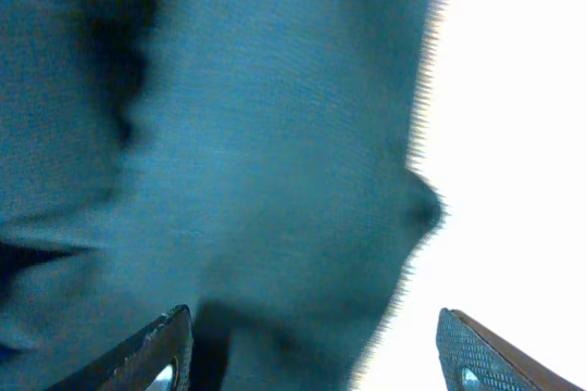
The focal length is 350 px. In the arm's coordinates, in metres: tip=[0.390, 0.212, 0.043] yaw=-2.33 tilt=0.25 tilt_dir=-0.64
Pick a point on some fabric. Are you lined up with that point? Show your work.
Fabric: at (254, 218)
Going straight down, the gripper lands at: (326, 262)
Gap right in the picture: about -0.028 m
Gap up in the picture: about 0.018 m
Picture right, in the arm's axes = (cos(yaw), sin(yaw)) = (cos(-2.33), sin(-2.33)) = (-0.688, -0.725)
Picture up, in the arm's axes = (-sin(yaw), cos(yaw)) = (0.725, -0.688)
Move = gap right * picture right + gap up * picture up = -0.028 * (-0.688, -0.725) + 0.018 * (0.725, -0.688) = (0.032, 0.008) m
New position = tip + move = (0.390, 0.212) + (0.032, 0.008) = (0.422, 0.220) m
Distance to move = sqrt(0.032^2 + 0.008^2) = 0.033 m
Lined up (within 0.02 m)? 0.033 >= 0.02, so no
